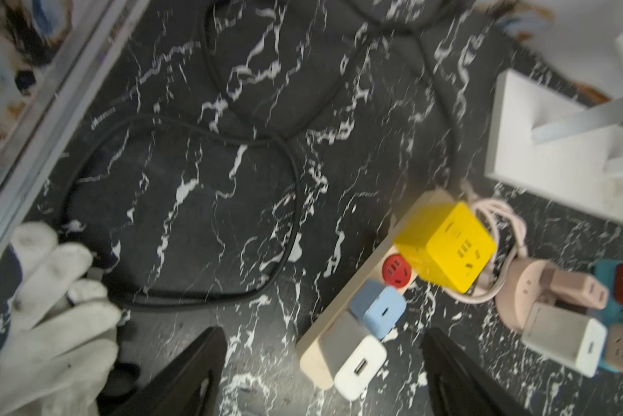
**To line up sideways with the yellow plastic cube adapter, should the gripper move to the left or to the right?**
Right

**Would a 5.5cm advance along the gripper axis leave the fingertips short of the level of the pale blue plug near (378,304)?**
Yes

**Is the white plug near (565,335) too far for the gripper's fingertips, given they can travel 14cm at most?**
Yes

